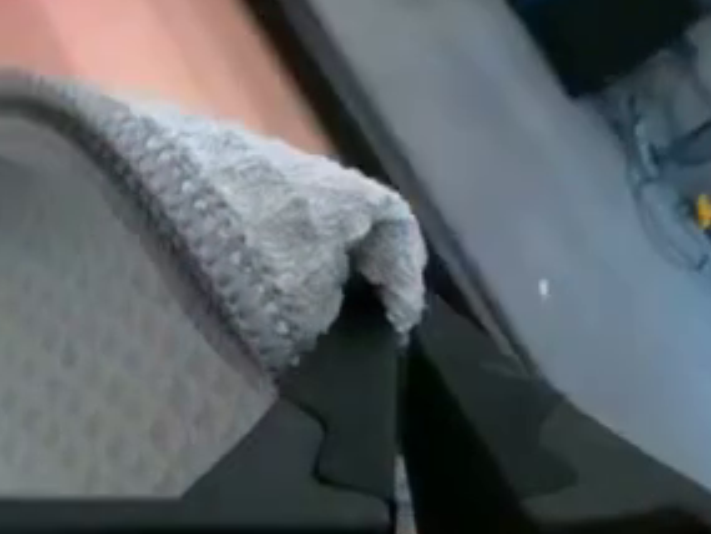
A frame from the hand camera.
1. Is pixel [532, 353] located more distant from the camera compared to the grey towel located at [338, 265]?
Yes
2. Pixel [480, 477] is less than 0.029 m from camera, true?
No
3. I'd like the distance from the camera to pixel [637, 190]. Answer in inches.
98.1 in
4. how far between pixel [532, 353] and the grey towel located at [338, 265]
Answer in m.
1.735 m
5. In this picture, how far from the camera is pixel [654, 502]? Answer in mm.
59 mm
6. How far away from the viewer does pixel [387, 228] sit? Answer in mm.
104 mm
